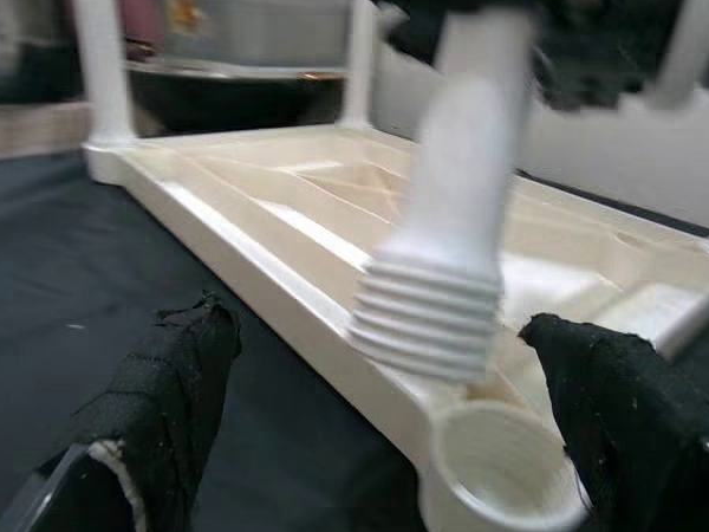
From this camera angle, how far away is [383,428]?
0.211m

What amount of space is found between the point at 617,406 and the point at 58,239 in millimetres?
392

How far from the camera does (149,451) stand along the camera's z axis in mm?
64

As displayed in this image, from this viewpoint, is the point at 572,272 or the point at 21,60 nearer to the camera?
the point at 572,272

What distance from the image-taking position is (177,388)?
0.072 metres

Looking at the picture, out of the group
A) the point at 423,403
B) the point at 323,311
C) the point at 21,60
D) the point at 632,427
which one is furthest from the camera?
the point at 21,60

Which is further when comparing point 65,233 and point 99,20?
point 99,20

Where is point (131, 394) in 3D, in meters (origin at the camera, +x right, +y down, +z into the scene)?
(-0.030, 0.017, 0.065)

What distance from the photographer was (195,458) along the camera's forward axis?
0.254 feet

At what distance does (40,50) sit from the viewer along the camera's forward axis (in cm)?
85.1

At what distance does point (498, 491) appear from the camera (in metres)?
0.168

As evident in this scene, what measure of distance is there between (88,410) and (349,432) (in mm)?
169

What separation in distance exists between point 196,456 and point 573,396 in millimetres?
66

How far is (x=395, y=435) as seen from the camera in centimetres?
20.4

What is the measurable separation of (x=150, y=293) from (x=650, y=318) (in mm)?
300

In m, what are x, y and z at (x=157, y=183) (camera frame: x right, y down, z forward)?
(-0.160, -0.066, 0.389)

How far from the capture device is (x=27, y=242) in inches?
13.84

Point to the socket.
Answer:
(490,493)
